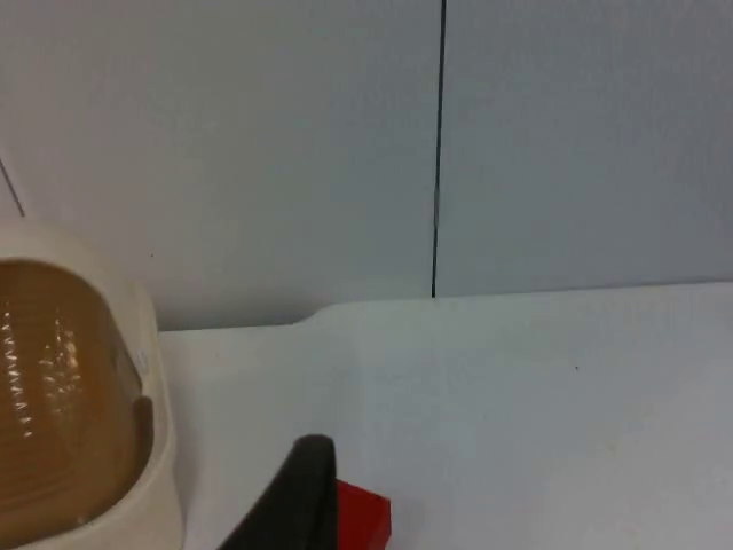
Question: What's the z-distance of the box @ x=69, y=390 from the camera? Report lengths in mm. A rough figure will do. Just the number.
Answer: 434

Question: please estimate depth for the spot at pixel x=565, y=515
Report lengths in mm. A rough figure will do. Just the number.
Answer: 561

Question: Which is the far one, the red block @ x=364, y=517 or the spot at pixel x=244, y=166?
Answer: spot at pixel x=244, y=166

